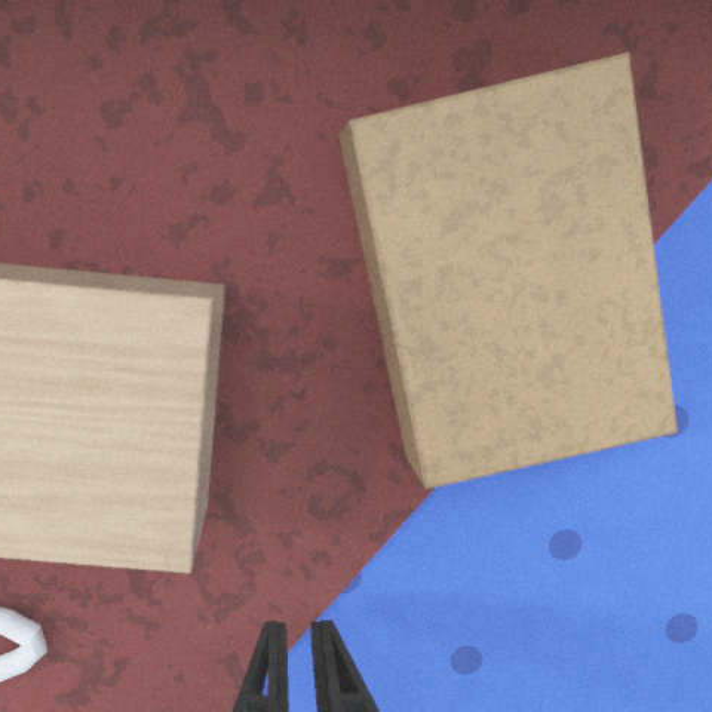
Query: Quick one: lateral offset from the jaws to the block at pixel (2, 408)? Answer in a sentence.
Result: I'd say 2.1 inches to the left.
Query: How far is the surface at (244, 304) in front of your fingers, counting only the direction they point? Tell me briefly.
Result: 0.7 inches forward.
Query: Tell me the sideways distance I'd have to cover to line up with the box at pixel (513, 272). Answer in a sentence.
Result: My estimate is 1.5 inches to the right.
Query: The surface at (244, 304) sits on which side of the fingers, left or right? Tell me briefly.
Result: Left, as far as I can tell.
